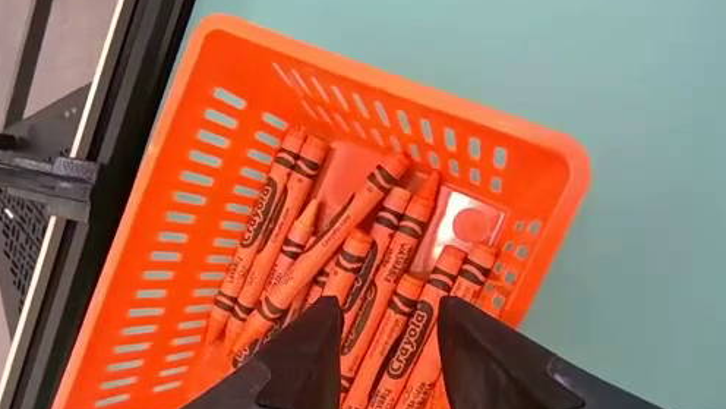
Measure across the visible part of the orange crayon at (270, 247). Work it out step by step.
Actual size ~ 8.5 cm
Edge pixels: (225, 347), (319, 139)
Size in the image = sqrt((319 - 225)**2 + (347 - 139)**2) = 228 px
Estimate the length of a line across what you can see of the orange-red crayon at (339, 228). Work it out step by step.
Actual size ~ 9.3 cm
Edge pixels: (233, 352), (402, 155)
Size in the image = sqrt((402 - 233)**2 + (352 - 155)**2) = 260 px
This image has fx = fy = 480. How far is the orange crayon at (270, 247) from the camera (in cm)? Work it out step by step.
Depth = focal length * actual size / size in the image = 480 * 8.5 / 228 = 17.9 cm
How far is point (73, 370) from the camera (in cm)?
14.3
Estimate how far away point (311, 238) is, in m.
0.166
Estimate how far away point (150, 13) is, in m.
0.189
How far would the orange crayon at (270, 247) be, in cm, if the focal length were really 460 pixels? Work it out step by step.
Depth = focal length * actual size / size in the image = 460 * 8.5 / 228 = 17.1 cm
